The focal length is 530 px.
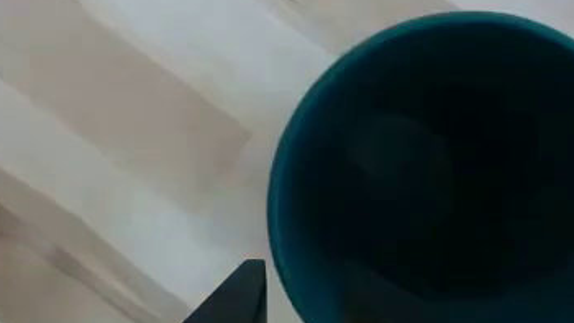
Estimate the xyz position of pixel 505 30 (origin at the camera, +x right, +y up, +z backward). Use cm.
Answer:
(4.6, 2.7, -11.6)

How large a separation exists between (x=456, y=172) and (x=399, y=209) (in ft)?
0.084

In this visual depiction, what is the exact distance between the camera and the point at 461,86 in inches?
6.48

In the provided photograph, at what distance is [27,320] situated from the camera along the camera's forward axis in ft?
0.735

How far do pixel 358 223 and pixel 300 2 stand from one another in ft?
0.300

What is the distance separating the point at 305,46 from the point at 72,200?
0.383 feet

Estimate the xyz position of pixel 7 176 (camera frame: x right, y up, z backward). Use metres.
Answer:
(-0.120, -0.006, -0.223)

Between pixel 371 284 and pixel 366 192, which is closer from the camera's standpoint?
pixel 371 284

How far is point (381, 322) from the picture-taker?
0.082 meters

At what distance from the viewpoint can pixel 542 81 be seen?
0.133m

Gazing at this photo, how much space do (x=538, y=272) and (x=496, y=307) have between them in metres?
0.015

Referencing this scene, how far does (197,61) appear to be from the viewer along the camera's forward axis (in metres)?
0.220

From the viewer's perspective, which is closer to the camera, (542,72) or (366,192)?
(542,72)

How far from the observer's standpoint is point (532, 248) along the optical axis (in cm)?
15.3

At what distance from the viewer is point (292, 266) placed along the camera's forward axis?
0.116 m

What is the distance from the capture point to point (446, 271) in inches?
7.23

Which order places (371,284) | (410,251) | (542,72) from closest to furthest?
1. (371,284)
2. (542,72)
3. (410,251)
